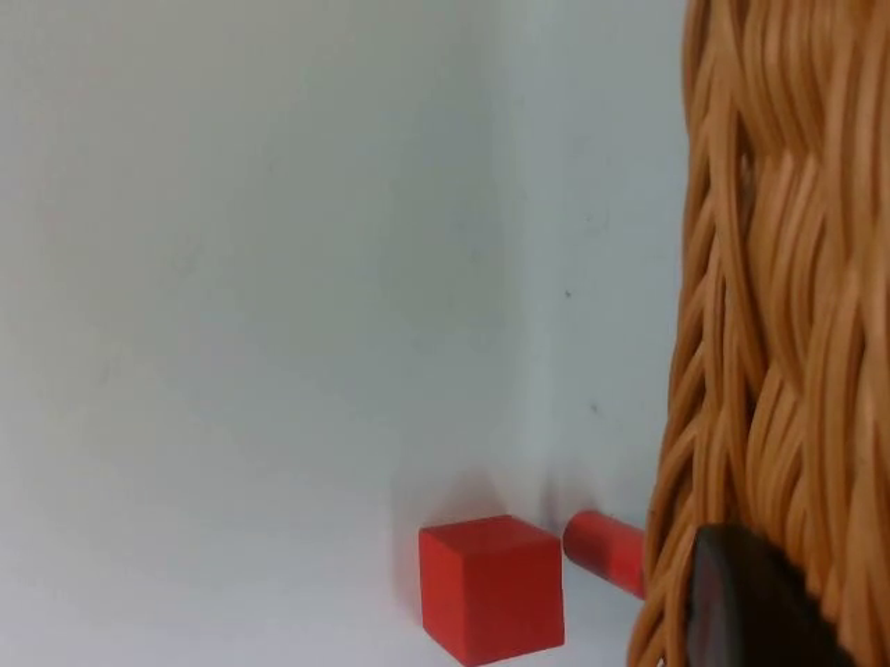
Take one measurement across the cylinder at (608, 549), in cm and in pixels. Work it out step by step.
True span ≈ 2.8 cm
Endpoints: (596, 575), (622, 523)
Span in pixels = √((622 - 596)² + (575 - 523)²) = 58 px
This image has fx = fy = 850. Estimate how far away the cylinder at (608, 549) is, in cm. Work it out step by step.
Depth = focal length × true span / span in pixels = 850 × 2.8 / 58 = 41.0 cm
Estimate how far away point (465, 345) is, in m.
0.410
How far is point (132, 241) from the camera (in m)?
0.346
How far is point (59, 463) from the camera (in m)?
0.338
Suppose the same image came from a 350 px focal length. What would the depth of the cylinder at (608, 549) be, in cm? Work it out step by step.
Depth = focal length × true span / span in pixels = 350 × 2.8 / 58 = 16.9 cm
